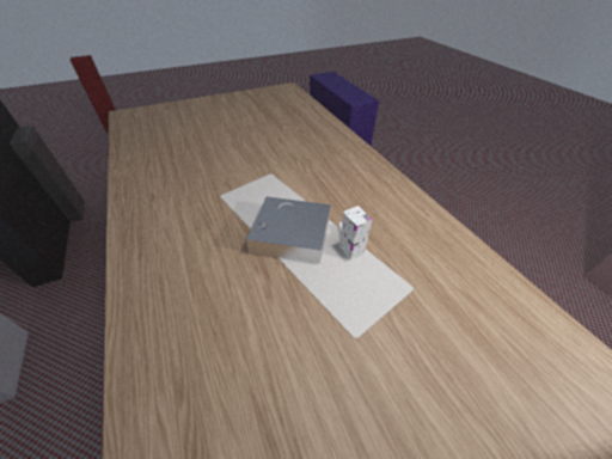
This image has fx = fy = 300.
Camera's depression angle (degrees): 45
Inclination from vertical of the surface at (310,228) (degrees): 90
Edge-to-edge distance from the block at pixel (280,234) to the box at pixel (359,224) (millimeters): 41
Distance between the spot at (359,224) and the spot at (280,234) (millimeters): 209
